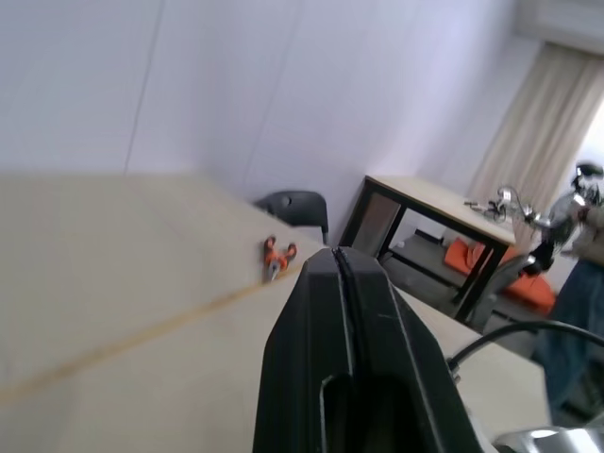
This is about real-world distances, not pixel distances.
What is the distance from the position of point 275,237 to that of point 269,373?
0.603 meters

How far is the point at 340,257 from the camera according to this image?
0.290ft

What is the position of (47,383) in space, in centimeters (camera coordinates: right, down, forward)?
(-19.5, 11.8, 27.6)

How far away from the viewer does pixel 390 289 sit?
0.074 m

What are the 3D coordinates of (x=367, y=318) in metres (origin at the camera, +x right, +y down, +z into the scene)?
(0.011, 0.016, 0.066)

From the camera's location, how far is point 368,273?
0.077 meters

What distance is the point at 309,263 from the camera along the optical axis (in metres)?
0.086

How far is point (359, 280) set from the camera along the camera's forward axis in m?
0.075

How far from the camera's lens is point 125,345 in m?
0.336

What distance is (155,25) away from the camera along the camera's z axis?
2.317 feet

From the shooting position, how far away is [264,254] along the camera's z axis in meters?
0.615

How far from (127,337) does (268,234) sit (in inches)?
15.60

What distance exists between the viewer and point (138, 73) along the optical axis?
0.727m

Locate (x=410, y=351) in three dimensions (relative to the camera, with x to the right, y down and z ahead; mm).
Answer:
(18, 21, 62)
